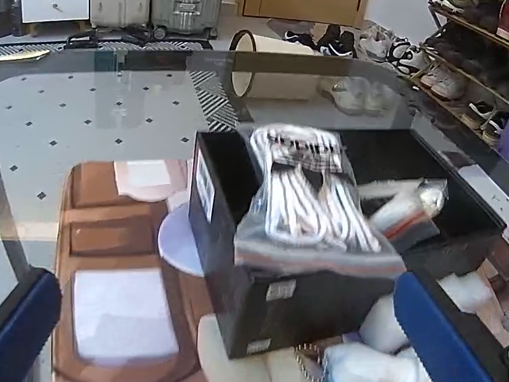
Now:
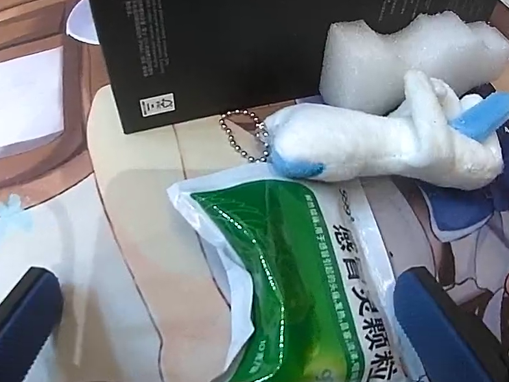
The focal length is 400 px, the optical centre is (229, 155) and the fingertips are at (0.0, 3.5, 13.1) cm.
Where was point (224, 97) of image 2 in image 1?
[298, 337]
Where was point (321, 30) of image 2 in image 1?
[370, 300]
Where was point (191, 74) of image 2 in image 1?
[286, 330]
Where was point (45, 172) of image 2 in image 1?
out of view
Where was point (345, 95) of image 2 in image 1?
[377, 341]
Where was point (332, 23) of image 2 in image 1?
[379, 297]
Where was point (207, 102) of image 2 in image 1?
[288, 342]
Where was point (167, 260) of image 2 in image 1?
out of view
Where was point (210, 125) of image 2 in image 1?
[287, 355]
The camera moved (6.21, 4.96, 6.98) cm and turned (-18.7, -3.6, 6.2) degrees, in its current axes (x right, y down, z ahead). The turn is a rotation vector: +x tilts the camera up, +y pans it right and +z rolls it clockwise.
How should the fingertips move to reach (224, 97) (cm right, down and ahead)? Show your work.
In image 1: (298, 337)
Lens distortion: too large to triangulate
Estimated depth: about 15.2 cm
Right of the camera = (x - centre x) * depth / focal length = (224 - 229) * 15.2 / 400 = -0.2 cm
Down from the camera = (y - centre y) * depth / focal length = (97 - 155) * 15.2 / 400 = -2.2 cm
From the fingertips = (right, down, depth) - fingertips = (-0.2, -2.2, 15.2) - (0.0, 3.5, 13.1) = (-0.2, -5.7, 2.1) cm
Is that point where the fingertips would close? no
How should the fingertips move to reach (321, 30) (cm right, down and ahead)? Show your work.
In image 1: (370, 300)
Lens distortion: too large to triangulate
Estimated depth: about 13.8 cm
Right of the camera: about 3.4 cm
Down from the camera: about -4.5 cm
From the fingertips = (right, down, depth) - fingertips = (3.4, -4.5, 13.8) - (0.0, 3.5, 13.1) = (3.4, -8.0, 0.7) cm
Is that point where the fingertips would close? no
